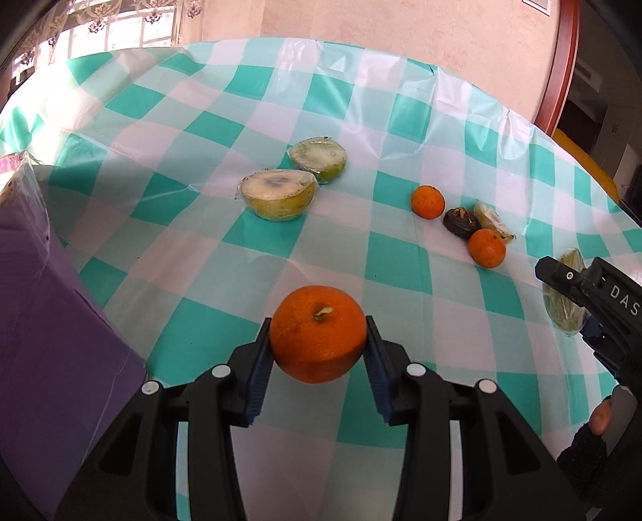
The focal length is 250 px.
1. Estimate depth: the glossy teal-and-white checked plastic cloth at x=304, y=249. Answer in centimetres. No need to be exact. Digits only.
19
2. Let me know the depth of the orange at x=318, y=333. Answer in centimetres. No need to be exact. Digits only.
9
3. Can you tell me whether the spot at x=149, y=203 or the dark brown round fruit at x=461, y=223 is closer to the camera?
spot at x=149, y=203
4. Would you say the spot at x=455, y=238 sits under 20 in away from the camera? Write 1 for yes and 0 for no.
1
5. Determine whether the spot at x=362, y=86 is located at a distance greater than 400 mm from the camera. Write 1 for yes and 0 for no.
0
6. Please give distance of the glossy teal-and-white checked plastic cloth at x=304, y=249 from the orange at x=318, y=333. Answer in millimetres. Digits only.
108
